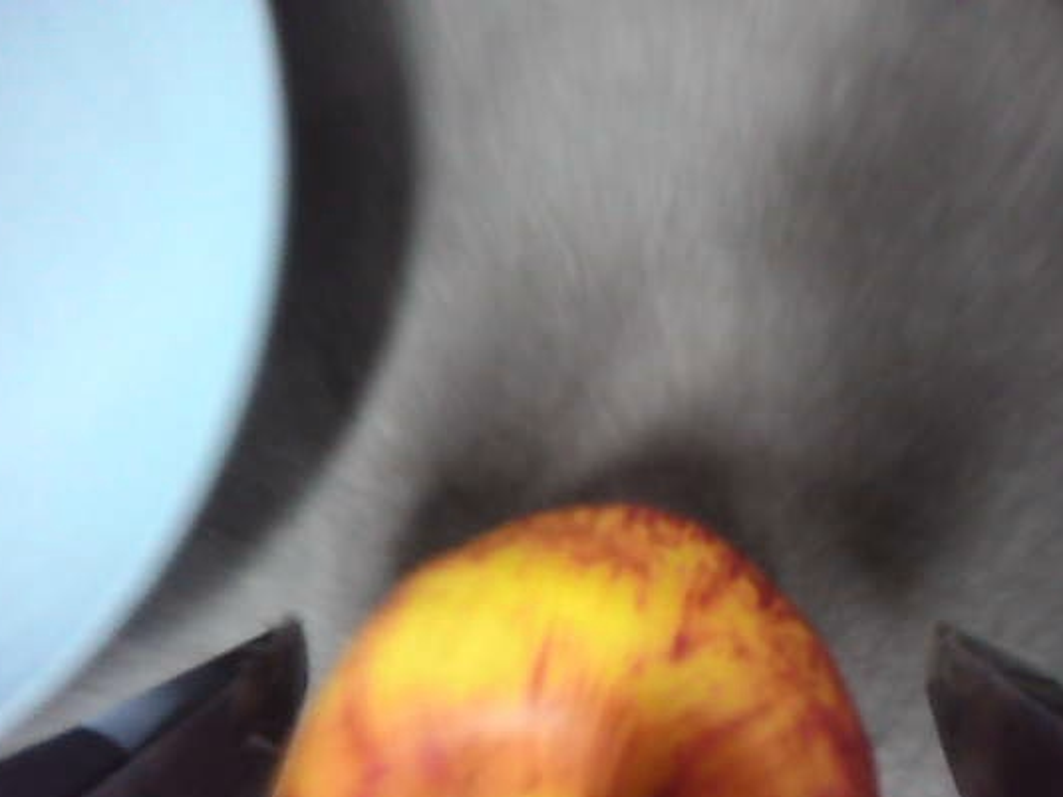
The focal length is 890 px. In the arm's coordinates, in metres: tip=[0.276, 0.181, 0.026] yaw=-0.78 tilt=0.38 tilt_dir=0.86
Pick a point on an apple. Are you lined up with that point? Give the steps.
Apple: pixel (577, 746)
Spot straight below the gripper: (621, 647)
Error right in the picture ~ -0.003 m
Error up in the picture ~ -0.001 m
Picture right, in the arm's axes = (cos(yaw), sin(yaw)) = (cos(-0.78), sin(-0.78)) = (0.711, -0.703)
Picture up, in the arm's axes = (-sin(yaw), cos(yaw)) = (0.703, 0.711)
Move = error right * picture right + error up * picture up = -0.003 * (0.711, -0.703) + (-0.001) * (0.703, 0.711) = (-0.003, 0.001) m
New position = tip + move = (0.276, 0.181) + (-0.003, 0.001) = (0.273, 0.182) m
Length of the move = sqrt((-0.003)**2 + 0.001**2) = 0.003 m
Lined up (within 0.02 m)? 0.003 < 0.02, so yes
